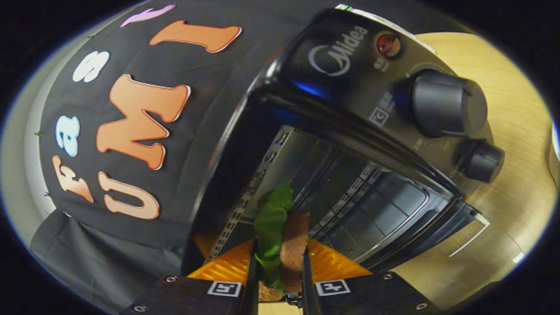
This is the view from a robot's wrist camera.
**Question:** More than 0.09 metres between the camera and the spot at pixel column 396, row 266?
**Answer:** yes

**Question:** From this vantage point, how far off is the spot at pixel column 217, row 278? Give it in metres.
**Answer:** 0.074 metres

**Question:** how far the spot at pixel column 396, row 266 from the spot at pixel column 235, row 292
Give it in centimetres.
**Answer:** 14.8 centimetres

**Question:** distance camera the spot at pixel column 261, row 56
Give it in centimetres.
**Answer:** 46.9 centimetres

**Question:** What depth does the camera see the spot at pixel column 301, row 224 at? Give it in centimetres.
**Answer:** 11.6 centimetres

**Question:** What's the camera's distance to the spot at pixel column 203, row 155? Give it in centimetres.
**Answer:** 55.5 centimetres

